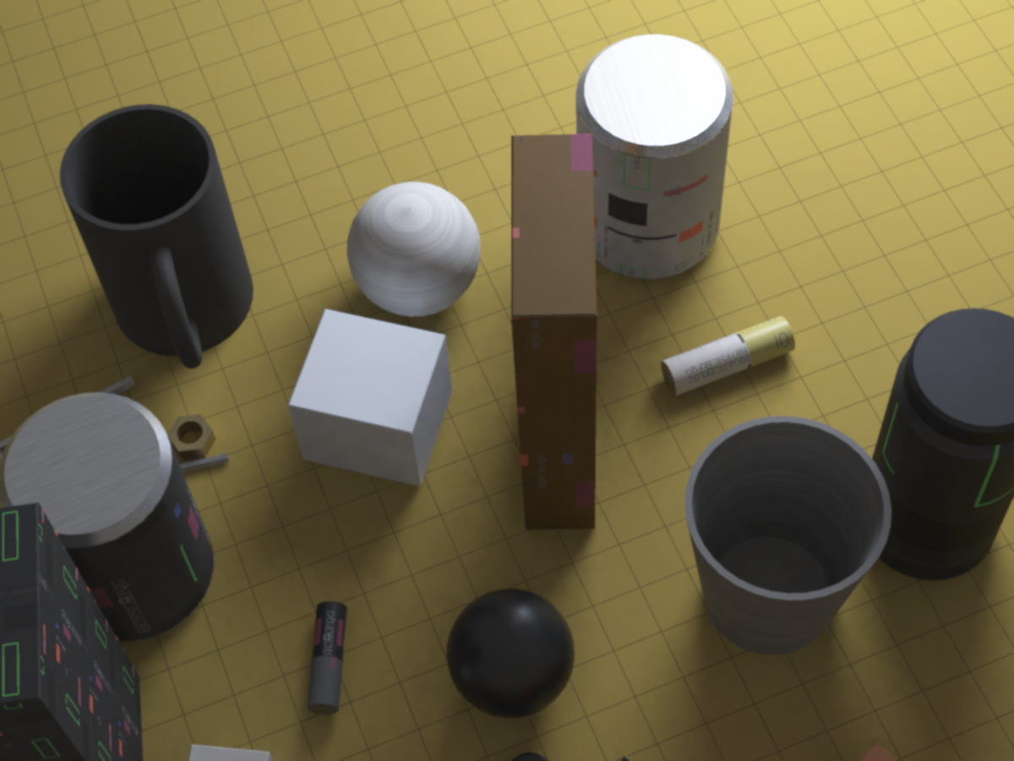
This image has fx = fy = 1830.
i need the depth for the can located at <656, 152> -> 84.5 cm from the camera.
What's the depth to the block located at <372, 396>? -> The camera is 84.7 cm from the block located at <372, 396>.
how far apart the can located at <656, 152> and the block located at <372, 396> -> ~17.3 cm
Distance of the point at <523, 437> from the lens? -> It's roughly 78.9 cm from the lens.
What is the depth value of the jar located at <949, 445>? -> About 74.1 cm from the camera.
Report the depth value at the point at <978, 393>. -> Approximately 73.2 cm.
does the camera sit more than 40 cm from the point at <531, 610> -> Yes.
